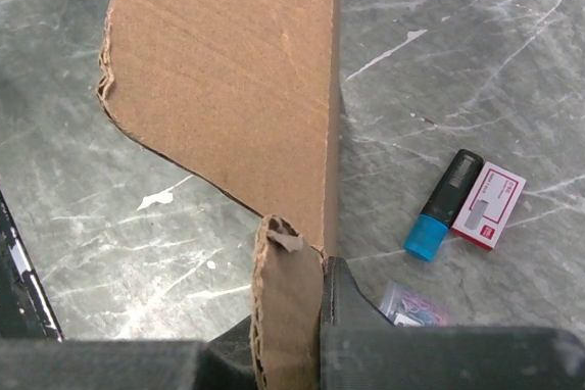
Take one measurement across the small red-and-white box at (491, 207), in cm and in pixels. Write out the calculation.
True size: about 3.6 cm
Edges: (469, 196), (508, 215)
Size in pixels = sqrt((508 - 469)^2 + (215 - 196)^2) = 43 px
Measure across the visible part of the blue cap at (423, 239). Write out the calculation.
True size: about 3.4 cm
Edges: (415, 255), (435, 219)
Size in pixels = sqrt((435 - 415)^2 + (255 - 219)^2) = 41 px
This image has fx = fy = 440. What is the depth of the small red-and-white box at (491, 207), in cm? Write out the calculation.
Distance from the camera = focal length * true size / size in pixels = 440 * 3.6 / 43 = 36.8 cm
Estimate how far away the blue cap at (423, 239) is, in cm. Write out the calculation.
Distance from the camera = focal length * true size / size in pixels = 440 * 3.4 / 41 = 36.5 cm
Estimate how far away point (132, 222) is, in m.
0.398
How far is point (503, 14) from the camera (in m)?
0.447
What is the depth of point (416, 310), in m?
0.314
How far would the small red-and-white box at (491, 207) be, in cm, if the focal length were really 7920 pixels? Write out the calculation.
Distance from the camera = focal length * true size / size in pixels = 7920 * 3.6 / 43 = 663.1 cm
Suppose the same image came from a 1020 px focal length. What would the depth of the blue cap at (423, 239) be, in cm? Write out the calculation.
Distance from the camera = focal length * true size / size in pixels = 1020 * 3.4 / 41 = 84.6 cm
